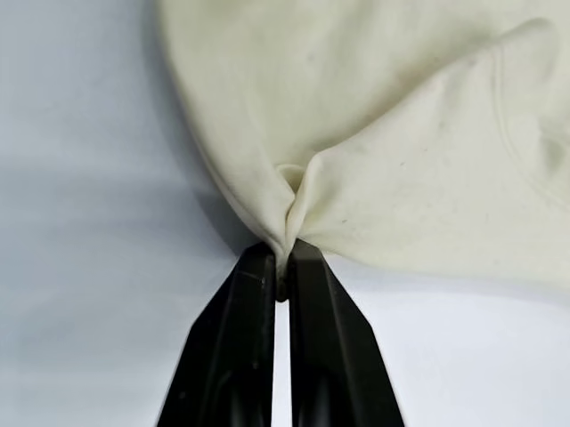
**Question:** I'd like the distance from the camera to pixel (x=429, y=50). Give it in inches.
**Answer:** 3.7 inches.

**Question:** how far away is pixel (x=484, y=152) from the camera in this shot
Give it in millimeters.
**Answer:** 105 millimeters.

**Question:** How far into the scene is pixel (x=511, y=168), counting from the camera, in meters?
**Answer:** 0.110 meters.

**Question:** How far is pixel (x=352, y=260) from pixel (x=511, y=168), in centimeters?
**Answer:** 7.7 centimeters.

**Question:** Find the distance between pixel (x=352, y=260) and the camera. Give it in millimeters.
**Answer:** 99 millimeters.

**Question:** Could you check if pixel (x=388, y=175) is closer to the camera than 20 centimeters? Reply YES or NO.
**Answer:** YES.

